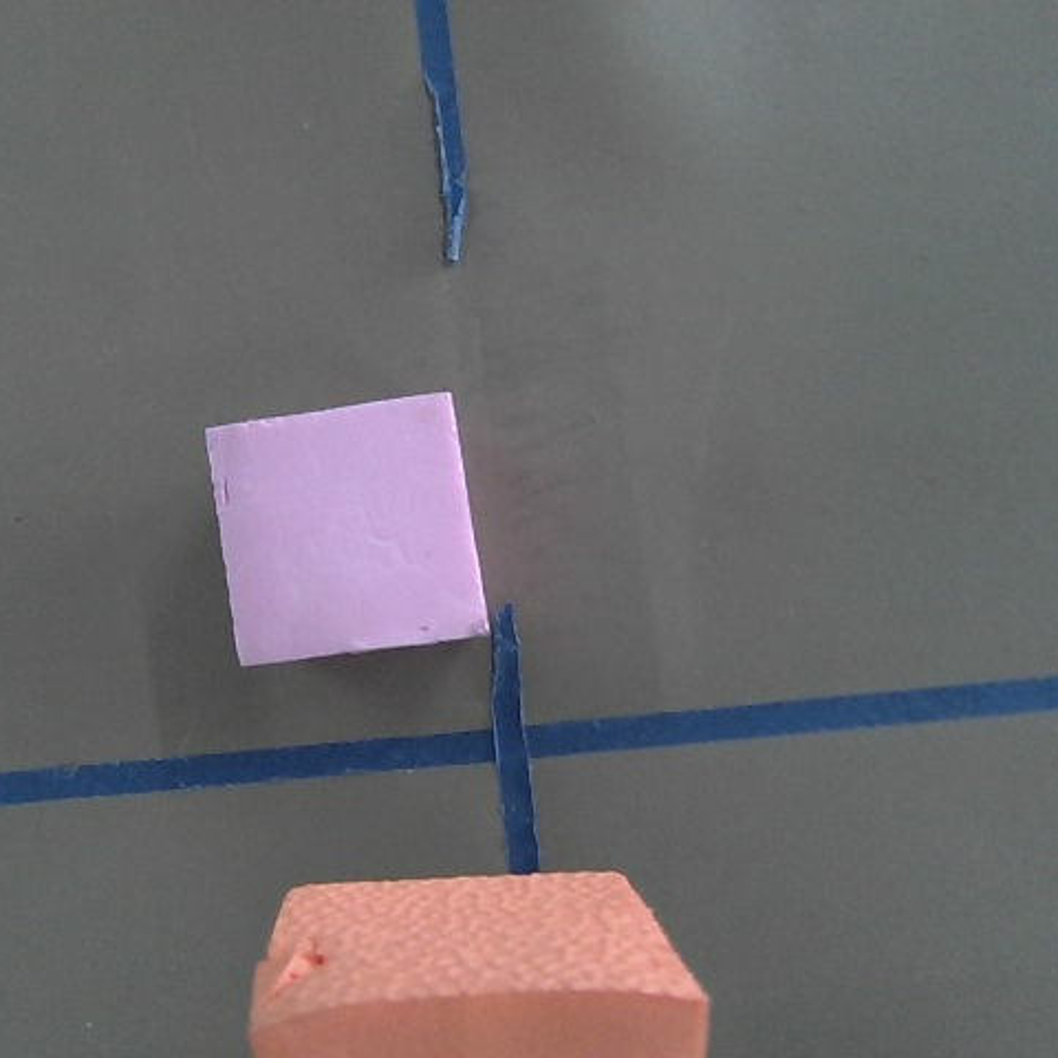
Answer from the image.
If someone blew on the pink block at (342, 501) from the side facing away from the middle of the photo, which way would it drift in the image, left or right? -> right
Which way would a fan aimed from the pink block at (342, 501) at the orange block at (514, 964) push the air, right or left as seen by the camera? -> right
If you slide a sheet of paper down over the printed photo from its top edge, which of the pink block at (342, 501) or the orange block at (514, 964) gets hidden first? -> the pink block
